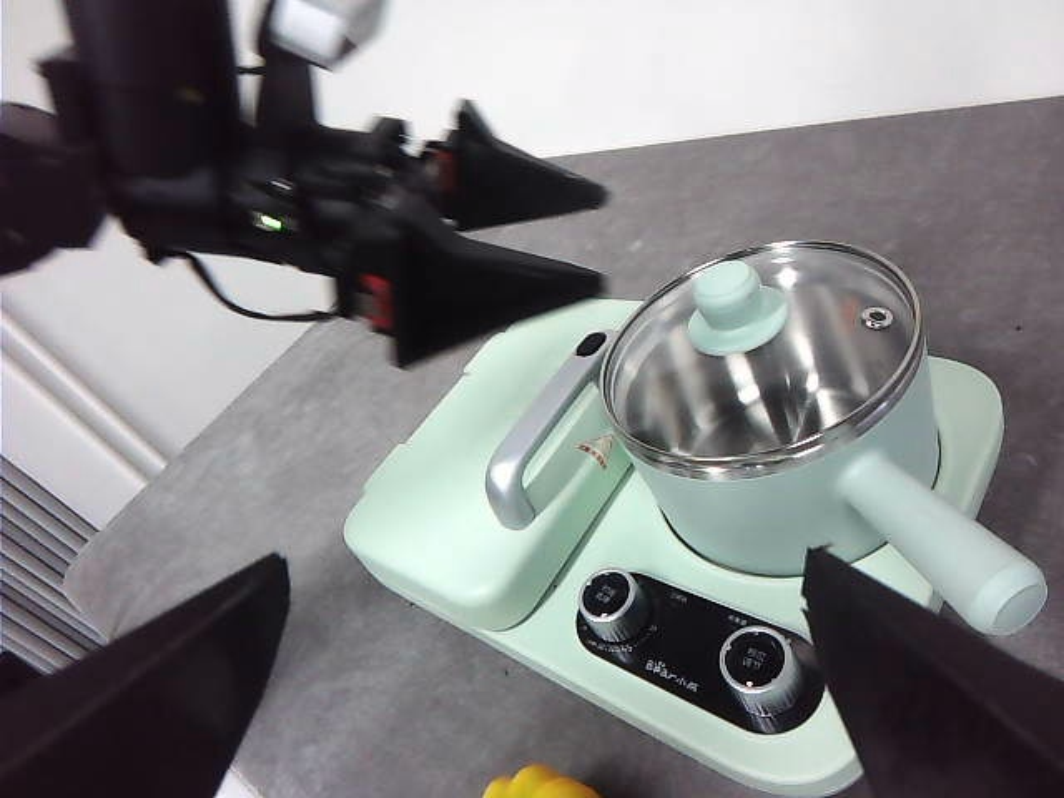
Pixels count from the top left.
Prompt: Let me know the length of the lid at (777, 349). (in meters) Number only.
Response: 0.156

